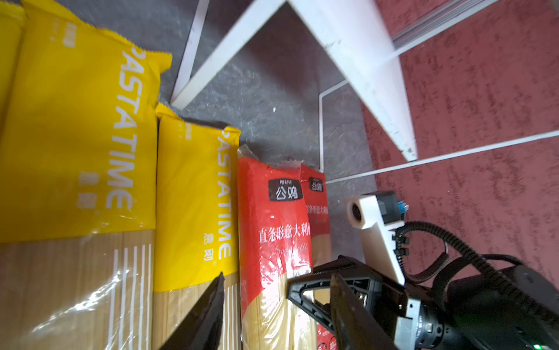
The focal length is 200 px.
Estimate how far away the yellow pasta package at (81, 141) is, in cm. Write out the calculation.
Physical size ≈ 14.2 cm
Edge pixels: (72, 236), (92, 27)
Size in pixels = √((92 - 72)² + (236 - 27)²) = 210 px
Depth = focal length × physical size / size in pixels = 200 × 14.2 / 210 = 13.5 cm
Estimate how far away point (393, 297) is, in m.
0.178
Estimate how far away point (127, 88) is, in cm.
15.1
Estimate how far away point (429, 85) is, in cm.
60.0
